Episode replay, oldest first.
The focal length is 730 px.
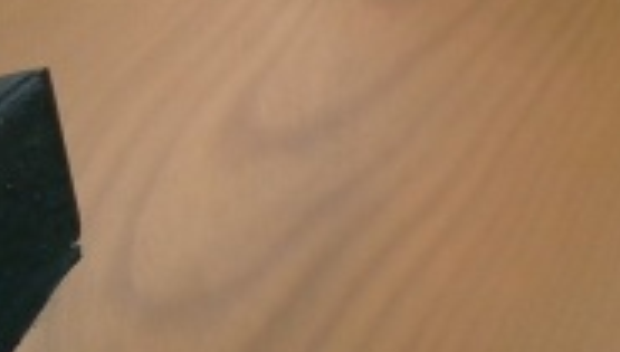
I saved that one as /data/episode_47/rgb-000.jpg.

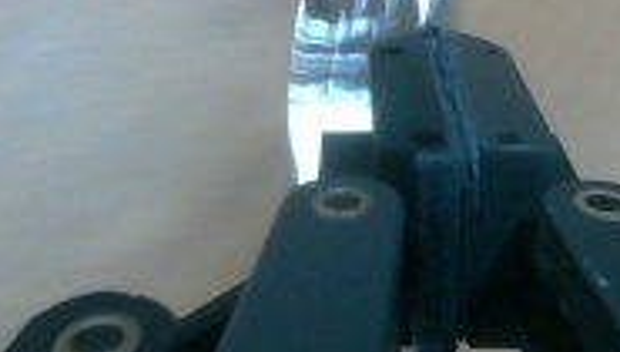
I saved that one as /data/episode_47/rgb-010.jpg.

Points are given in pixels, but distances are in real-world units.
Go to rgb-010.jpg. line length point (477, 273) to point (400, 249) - 1.9 cm
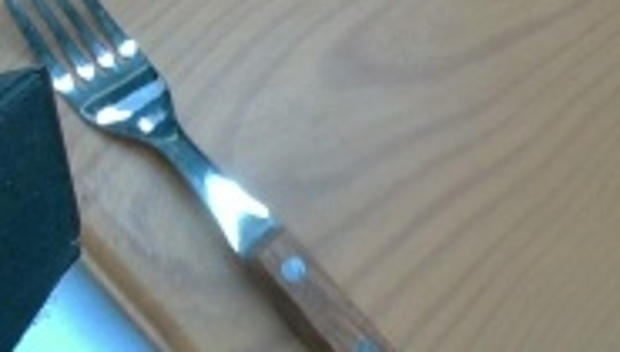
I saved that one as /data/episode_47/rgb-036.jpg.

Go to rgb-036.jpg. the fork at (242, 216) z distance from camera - 18.7 cm
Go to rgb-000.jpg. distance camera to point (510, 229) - 20.5 cm
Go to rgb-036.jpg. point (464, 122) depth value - 22.4 cm
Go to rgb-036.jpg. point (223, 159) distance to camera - 20.2 cm
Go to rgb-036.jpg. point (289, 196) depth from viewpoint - 20.1 cm
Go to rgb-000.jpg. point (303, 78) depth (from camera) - 21.8 cm
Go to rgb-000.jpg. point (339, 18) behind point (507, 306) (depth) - 3.3 cm
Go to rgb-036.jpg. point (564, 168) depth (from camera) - 22.5 cm
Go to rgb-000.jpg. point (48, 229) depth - 8.6 cm
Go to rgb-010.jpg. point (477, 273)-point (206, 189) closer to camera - Point (477, 273)
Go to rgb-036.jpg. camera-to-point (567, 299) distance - 20.6 cm
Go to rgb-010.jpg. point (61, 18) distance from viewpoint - 11.7 cm
